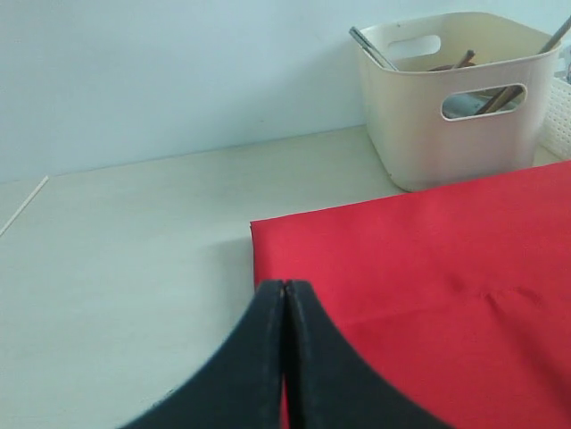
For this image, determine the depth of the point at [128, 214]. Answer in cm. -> Its depth is about 53.9 cm.
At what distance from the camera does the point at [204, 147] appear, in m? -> Its depth is about 0.664 m.
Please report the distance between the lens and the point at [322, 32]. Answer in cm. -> It's 59.0 cm away.
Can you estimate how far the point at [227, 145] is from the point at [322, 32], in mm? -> Somewhere around 211 mm.
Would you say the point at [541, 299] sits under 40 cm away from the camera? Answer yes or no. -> yes
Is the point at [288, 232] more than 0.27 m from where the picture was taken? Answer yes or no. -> yes
